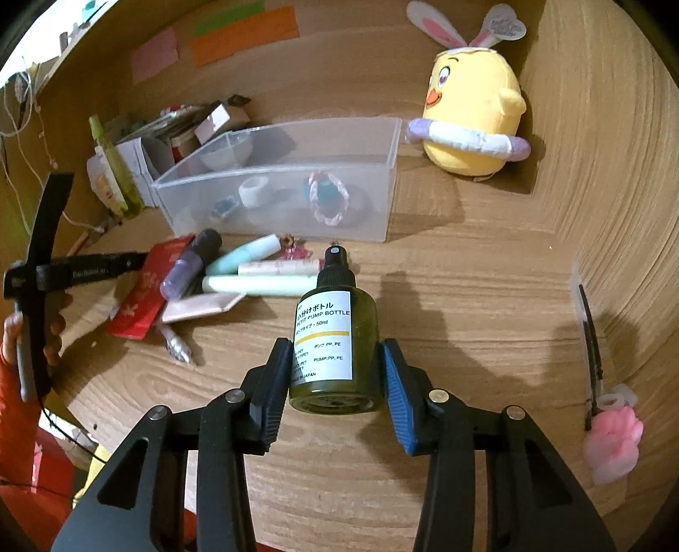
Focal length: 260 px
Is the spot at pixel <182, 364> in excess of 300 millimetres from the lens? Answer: No
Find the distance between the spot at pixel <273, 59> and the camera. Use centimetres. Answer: 31.5 centimetres or so.
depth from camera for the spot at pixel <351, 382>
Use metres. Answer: I'd say 0.091 metres.
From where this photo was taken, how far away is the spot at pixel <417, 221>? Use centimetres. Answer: I'd say 24.4 centimetres.
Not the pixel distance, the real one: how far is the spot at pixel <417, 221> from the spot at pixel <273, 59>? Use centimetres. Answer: The distance is about 36.1 centimetres.
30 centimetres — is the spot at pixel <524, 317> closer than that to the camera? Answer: Yes
